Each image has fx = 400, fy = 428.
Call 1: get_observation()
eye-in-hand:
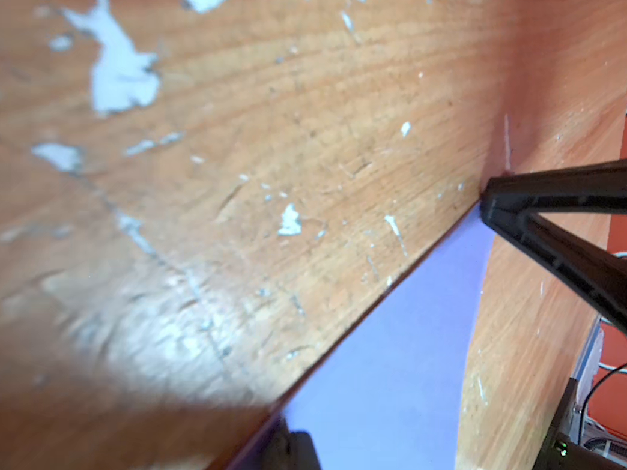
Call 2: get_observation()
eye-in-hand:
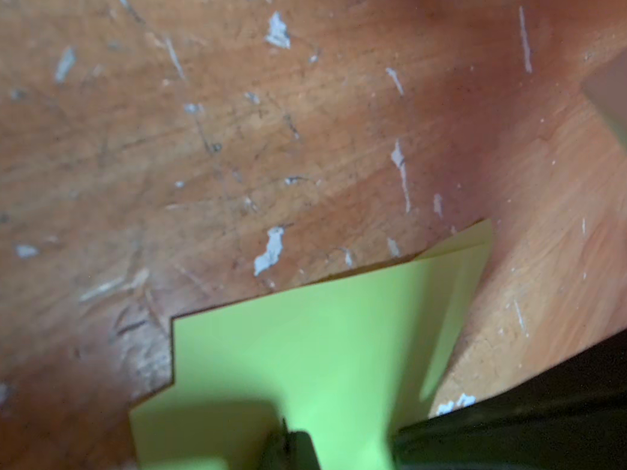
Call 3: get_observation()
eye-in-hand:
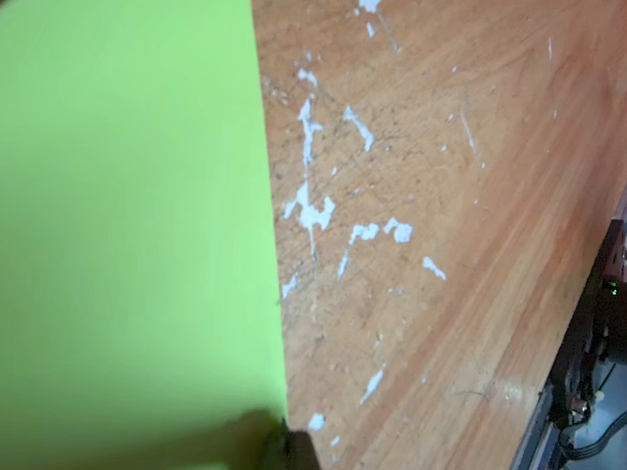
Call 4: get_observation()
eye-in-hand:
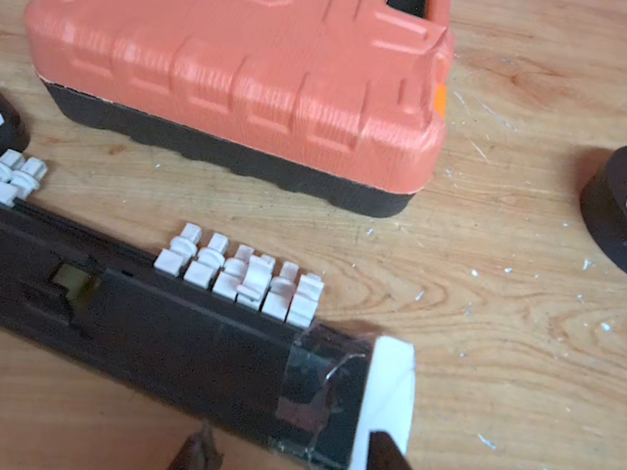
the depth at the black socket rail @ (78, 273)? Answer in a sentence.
It's roughly 0.147 metres from the lens.
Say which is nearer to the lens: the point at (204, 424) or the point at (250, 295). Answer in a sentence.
The point at (204, 424) is in front.
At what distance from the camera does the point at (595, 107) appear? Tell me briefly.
Close to 0.298 metres.
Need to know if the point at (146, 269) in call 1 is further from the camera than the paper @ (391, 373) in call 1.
No.
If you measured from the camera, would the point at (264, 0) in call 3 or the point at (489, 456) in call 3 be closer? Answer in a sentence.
The point at (264, 0) in call 3 sits closer.
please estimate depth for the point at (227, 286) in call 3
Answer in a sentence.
I'd say 0.082 metres.
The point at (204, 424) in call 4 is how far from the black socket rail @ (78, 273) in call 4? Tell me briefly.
Around 0.071 metres, point to point.
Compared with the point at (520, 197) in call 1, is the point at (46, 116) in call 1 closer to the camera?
Yes.
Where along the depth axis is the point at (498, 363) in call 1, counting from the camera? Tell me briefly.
0.230 metres from the camera.
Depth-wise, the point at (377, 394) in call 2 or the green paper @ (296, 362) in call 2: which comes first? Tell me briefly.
Looks like the green paper @ (296, 362) in call 2.
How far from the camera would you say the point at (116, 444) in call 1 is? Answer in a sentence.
The depth is 0.065 metres.
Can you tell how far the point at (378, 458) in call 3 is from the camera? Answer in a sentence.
It's about 0.133 metres away.
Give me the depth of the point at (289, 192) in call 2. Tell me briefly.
Approximately 0.093 metres.
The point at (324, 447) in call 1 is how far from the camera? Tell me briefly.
Looks like 0.113 metres.
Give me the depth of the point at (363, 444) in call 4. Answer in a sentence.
I'd say 0.136 metres.
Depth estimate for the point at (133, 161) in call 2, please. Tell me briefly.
Somewhere near 0.067 metres.
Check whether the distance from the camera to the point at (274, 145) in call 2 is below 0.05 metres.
No.
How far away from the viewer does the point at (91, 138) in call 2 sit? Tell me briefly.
Somewhere near 0.062 metres.
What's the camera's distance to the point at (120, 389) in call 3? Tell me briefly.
Roughly 0.067 metres from the viewpoint.
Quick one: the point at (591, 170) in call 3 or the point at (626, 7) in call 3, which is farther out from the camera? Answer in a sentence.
The point at (626, 7) in call 3 is deeper.
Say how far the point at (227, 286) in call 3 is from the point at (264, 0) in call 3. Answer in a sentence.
The distance is about 0.056 metres.
